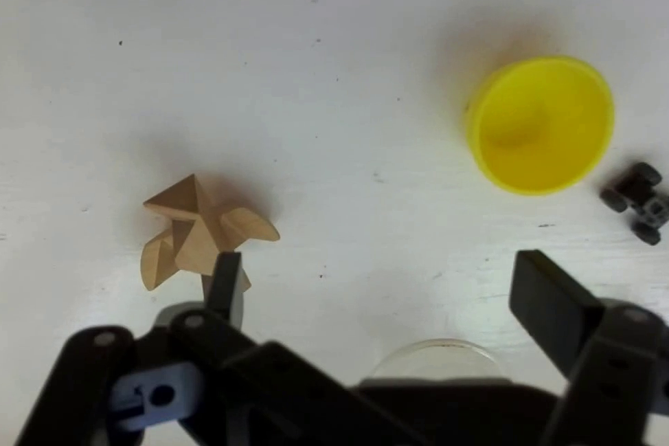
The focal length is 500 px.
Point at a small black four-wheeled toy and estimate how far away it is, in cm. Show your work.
Pixel: (645, 202)
Edges: (619, 173), (664, 224)
Size in pixels = sqrt((664 - 619)^2 + (224 - 173)^2) = 68 px
Physical size: about 3.1 cm
Depth = focal length * physical size / size in pixels = 500 * 3.1 / 68 = 22.8 cm
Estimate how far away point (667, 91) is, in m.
0.234
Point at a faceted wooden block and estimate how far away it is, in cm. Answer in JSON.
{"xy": [200, 246], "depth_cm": 23.6}
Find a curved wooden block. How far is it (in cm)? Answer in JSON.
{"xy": [251, 225], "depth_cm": 24.1}
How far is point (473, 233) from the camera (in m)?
0.260
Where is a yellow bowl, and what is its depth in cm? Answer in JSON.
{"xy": [543, 126], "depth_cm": 23.4}
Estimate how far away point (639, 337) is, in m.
0.106
